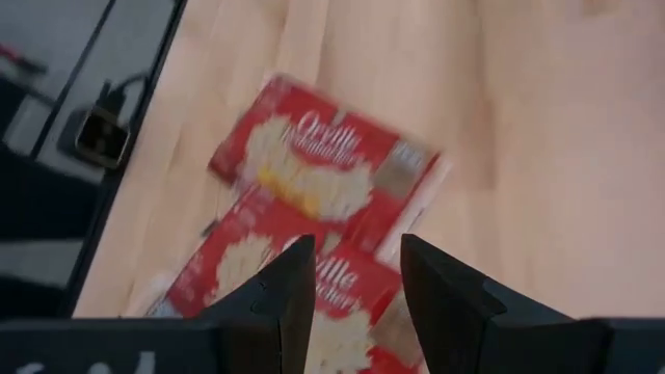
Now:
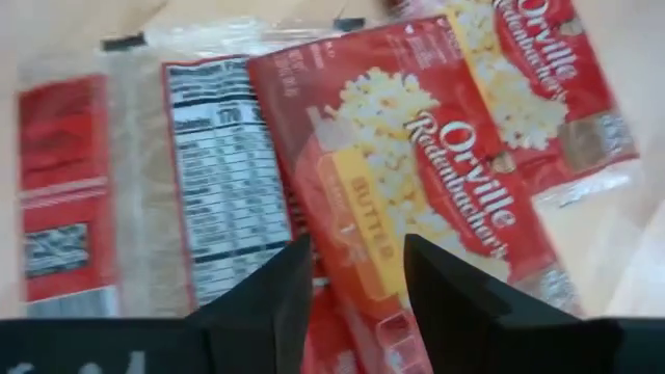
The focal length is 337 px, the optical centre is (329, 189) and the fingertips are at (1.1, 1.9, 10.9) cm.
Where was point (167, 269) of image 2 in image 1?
out of view
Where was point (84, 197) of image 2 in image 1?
out of view
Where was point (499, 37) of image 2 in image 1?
[301, 158]
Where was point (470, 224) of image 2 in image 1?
[327, 301]
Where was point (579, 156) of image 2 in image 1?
[399, 185]
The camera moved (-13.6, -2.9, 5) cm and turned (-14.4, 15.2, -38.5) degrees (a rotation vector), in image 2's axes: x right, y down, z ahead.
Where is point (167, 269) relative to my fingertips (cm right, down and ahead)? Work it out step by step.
Same point in image 1: out of view, so can't triangulate
Estimated depth: about 12.0 cm
Right of the camera = (x - centre x) * depth / focal length = (167 - 329) * 12.0 / 337 = -5.8 cm
Down from the camera = (y - centre y) * depth / focal length = (269 - 189) * 12.0 / 337 = 2.8 cm
From the fingertips = (right, down, depth) - fingertips = (-5.8, 2.8, 12.0) - (1.1, 1.9, 10.9) = (-6.9, 0.9, 1.1) cm
Between the fingers? no
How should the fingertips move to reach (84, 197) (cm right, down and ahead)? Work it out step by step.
Same point in image 1: out of view, so can't triangulate
Estimated depth: about 12.2 cm
Right of the camera = (x - centre x) * depth / focal length = (84 - 329) * 12.2 / 337 = -8.9 cm
Down from the camera = (y - centre y) * depth / focal length = (197 - 189) * 12.2 / 337 = 0.3 cm
From the fingertips = (right, down, depth) - fingertips = (-8.9, 0.3, 12.2) - (1.1, 1.9, 10.9) = (-10.0, -1.6, 1.3) cm
Between the fingers? no
